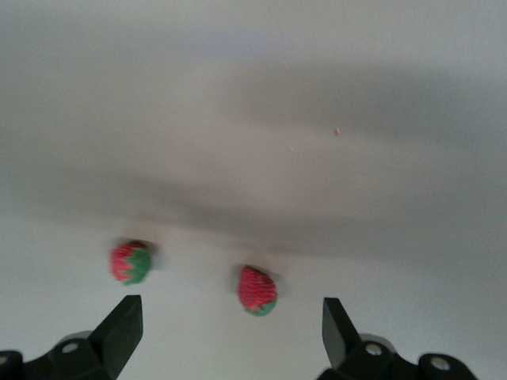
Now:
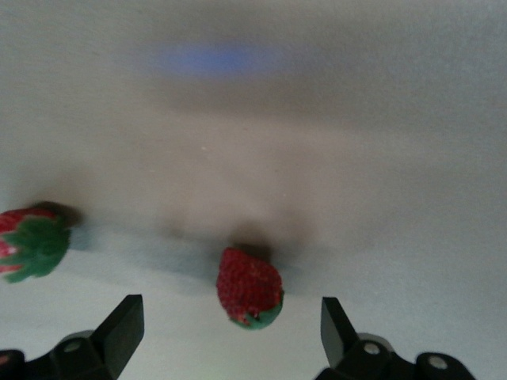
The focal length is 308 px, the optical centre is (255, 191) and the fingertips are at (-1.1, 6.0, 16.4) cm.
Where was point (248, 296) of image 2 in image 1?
[256, 295]
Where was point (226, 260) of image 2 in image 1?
[243, 274]
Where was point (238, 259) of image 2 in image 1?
[250, 273]
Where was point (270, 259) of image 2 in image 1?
[269, 274]
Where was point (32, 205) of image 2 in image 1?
[131, 242]
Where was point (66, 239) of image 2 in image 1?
[149, 262]
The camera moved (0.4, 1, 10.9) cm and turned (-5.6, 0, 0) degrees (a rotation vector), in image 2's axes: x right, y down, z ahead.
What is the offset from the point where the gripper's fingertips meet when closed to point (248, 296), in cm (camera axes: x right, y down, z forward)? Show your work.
Match in image 1: (256, 295)
Lens distortion: small
Corrected for the turn = (256, 295) rotated by (5.6, 0, 0) degrees = (256, 262)
Disparity in y = 262 - 296 = -34 px
Pixels from centre = 262 - 191 = 71 px
Depth = (focal length * move down - pixels from centre * move ahead) / disparity = (308 * 1 - 71 * 10.9) / (-34) = (308 - 773.9) / (-34) = -465.9 / (-34) = 13.7 cm
Right of the camera = (x - centre x) * depth / focal length = (248 - 255) * 13.7 / 308 = -0.3 cm
Down from the camera = (y - centre y) * depth / focal length = (296 - 191) * 13.7 / 308 = 4.7 cm
Offset = (right, down, depth) - fingertips = (-0.3, 4.7, 13.7) - (-1.1, 6.0, 16.4) = (0.8, -1.3, -2.7) cm
Between the fingers? maybe
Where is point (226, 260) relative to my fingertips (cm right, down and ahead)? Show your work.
Match in image 1: (243, 274)
Lens distortion: small, but the point shifts too little to triangulate reliably
Depth ≈ 14.8 cm
Right of the camera = (x - centre x) * depth / focal length = (226 - 255) * 14.8 / 308 = -1.4 cm
Down from the camera = (y - centre y) * depth / focal length = (260 - 191) * 14.8 / 308 = 3.3 cm
Offset = (right, down, depth) - fingertips = (-1.4, 3.3, 14.8) - (-1.1, 6.0, 16.4) = (-0.3, -2.7, -1.6) cm
Between the fingers? no
